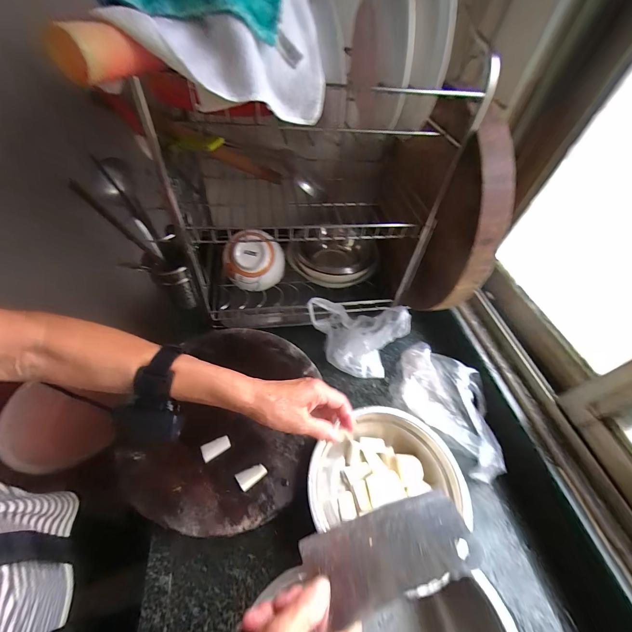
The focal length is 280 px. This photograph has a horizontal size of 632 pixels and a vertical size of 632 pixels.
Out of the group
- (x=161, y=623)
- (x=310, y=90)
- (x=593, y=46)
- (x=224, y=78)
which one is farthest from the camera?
(x=593, y=46)

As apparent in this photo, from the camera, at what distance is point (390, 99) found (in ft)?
1.072

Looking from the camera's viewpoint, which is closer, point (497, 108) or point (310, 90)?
point (310, 90)

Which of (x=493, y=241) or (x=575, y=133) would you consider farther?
(x=575, y=133)

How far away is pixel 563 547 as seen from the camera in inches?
20.76

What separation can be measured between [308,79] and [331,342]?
0.398 meters

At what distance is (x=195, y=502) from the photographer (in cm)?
36.9

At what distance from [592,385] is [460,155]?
0.356 meters

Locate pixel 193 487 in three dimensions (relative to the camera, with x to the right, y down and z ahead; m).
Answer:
(-0.163, 0.228, 0.380)

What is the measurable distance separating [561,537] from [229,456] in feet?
2.085

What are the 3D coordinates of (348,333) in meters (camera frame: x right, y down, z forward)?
(0.064, 0.033, 0.550)

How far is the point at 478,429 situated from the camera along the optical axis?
454 mm

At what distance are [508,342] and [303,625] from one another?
0.485 meters

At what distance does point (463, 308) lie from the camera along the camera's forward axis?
57.9cm

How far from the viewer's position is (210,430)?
42.0 centimetres

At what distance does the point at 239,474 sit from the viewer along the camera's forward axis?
391 mm

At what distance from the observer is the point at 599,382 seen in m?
0.377

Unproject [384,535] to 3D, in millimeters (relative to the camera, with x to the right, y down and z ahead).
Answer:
(68, 219, 284)

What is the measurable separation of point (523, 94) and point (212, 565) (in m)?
0.805

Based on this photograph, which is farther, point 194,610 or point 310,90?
point 194,610

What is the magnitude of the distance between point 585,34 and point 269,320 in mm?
631

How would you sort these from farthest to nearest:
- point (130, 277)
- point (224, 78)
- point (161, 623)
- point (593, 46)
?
point (130, 277) → point (593, 46) → point (161, 623) → point (224, 78)

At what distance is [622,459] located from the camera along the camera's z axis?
36.7cm
